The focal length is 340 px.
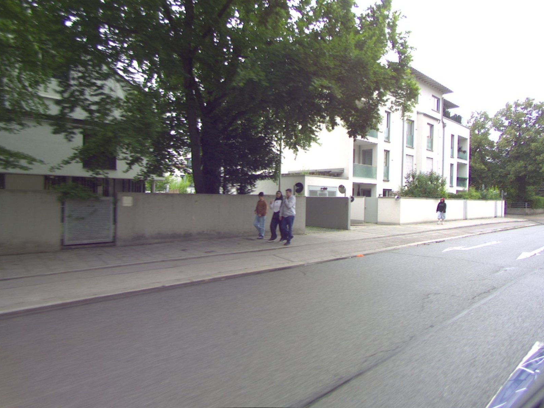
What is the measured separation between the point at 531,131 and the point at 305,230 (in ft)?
131

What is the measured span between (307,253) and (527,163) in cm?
4320

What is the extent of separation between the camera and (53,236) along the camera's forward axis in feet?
26.7

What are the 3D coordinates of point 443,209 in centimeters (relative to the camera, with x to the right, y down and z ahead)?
(1103, 36, 2215)

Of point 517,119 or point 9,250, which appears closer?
point 9,250

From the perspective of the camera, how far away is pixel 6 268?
20.5ft

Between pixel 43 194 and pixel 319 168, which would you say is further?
pixel 319 168

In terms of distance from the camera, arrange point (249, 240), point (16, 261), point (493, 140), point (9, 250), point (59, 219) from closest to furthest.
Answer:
point (16, 261) → point (9, 250) → point (59, 219) → point (249, 240) → point (493, 140)

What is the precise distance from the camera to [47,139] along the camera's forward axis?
55.6 ft

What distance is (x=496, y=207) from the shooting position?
109ft

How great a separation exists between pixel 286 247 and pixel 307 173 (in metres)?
12.7

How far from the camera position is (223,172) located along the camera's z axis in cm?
1216

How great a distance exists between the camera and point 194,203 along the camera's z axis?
10.8 meters

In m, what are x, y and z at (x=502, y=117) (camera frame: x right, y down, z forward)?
(29.60, -10.71, 44.60)

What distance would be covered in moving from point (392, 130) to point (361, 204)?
299 inches

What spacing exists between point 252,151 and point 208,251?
417 centimetres

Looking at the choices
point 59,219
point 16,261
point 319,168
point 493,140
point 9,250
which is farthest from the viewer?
point 493,140

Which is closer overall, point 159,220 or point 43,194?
point 43,194

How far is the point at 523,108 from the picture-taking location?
4443 centimetres

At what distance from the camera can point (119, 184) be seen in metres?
21.1

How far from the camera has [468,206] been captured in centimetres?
2825

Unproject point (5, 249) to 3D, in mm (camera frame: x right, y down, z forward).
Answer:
(-6088, 1002, 7497)

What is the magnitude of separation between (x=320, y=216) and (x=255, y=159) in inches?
273
